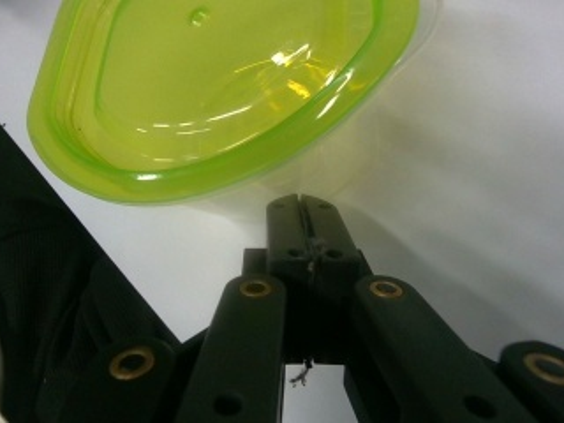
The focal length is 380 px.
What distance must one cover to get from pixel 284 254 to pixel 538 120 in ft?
0.314

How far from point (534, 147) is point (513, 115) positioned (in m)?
0.013

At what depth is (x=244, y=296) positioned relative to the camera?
71 millimetres

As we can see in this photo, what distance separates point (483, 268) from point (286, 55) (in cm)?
11.1

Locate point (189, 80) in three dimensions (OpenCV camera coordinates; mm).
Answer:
(-43, -60, 173)

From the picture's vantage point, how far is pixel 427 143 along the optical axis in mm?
130

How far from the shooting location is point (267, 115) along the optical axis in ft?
0.500

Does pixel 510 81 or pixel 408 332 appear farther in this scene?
pixel 510 81

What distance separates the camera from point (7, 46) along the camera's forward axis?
24.4cm

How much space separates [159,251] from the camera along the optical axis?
0.149m

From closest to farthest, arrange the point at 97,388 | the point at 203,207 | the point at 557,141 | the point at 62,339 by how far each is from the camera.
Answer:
the point at 97,388, the point at 557,141, the point at 203,207, the point at 62,339

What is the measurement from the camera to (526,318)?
0.105 metres

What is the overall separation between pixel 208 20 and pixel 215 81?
3.6cm

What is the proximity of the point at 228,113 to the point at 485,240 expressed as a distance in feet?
0.352

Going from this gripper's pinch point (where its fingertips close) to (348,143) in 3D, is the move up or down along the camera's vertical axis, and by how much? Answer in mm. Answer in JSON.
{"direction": "up", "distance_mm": 29}

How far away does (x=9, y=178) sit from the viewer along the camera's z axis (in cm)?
28.6

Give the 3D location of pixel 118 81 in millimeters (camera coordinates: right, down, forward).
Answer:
(-81, -64, 184)

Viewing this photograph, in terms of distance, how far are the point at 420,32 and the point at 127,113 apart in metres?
0.129

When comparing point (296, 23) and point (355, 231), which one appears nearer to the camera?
point (355, 231)

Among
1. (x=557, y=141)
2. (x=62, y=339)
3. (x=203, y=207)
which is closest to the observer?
(x=557, y=141)

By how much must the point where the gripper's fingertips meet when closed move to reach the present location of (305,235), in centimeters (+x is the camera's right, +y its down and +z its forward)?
(0.3, -0.1, -2.4)

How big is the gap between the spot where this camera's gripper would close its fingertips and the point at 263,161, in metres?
0.028

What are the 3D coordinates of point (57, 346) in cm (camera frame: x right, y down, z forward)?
(-13.0, 7.8, 21.4)

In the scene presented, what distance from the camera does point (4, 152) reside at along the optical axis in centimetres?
29.8

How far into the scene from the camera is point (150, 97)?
0.176 metres

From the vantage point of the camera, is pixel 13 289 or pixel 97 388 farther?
pixel 13 289

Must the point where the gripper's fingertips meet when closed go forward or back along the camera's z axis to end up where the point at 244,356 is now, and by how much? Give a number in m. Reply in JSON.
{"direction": "back", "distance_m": 0.057}
